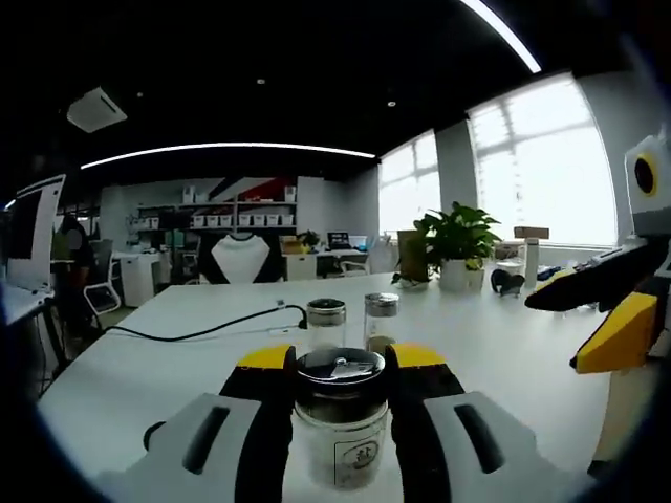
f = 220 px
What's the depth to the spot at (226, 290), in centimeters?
82.6 centimeters
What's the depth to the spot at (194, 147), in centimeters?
279.7 centimeters
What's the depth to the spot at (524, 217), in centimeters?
168.9 centimeters
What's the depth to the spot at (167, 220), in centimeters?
270.5 centimeters
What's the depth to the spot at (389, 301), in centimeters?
31.1 centimeters
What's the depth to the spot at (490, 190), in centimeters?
208.6 centimeters
